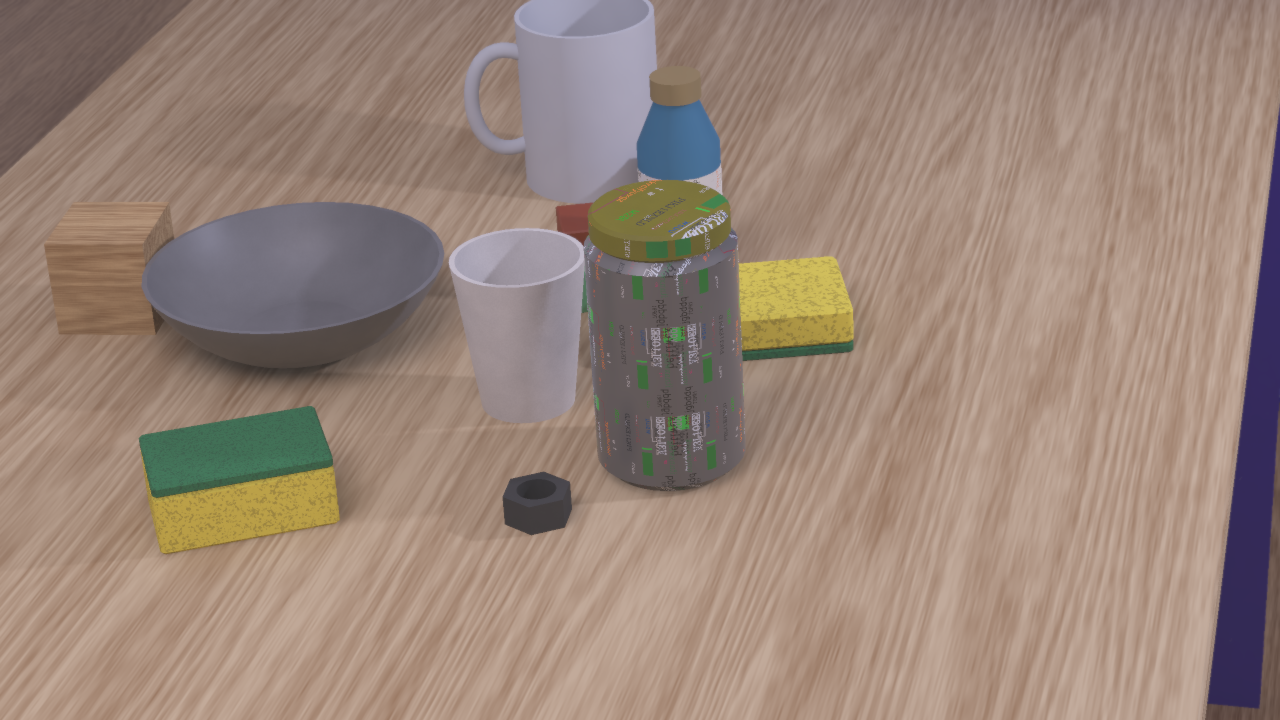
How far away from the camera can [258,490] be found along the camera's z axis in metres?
1.431

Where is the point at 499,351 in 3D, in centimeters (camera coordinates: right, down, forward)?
(-7.7, -0.5, 151.5)

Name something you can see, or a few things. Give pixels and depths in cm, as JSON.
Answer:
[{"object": "mug", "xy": [575, 93], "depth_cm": 176.2}, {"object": "sponge", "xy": [239, 479], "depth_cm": 142.5}]

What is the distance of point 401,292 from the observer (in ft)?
5.444

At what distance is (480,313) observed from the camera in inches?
59.29

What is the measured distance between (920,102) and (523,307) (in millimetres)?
516

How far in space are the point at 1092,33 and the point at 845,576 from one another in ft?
2.480

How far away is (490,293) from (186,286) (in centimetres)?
25.3

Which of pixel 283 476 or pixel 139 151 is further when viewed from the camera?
pixel 139 151

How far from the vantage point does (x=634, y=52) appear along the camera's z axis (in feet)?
5.782

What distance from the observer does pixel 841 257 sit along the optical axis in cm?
170.7

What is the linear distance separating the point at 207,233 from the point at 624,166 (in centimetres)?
27.8

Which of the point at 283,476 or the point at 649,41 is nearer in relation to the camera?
the point at 283,476

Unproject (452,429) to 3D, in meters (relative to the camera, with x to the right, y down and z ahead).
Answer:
(-0.104, 0.039, 1.538)

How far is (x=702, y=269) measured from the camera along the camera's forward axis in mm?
1406

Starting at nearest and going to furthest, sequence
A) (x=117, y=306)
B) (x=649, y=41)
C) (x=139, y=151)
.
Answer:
(x=117, y=306)
(x=649, y=41)
(x=139, y=151)

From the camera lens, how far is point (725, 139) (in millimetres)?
1879

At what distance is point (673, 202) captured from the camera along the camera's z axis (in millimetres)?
1432
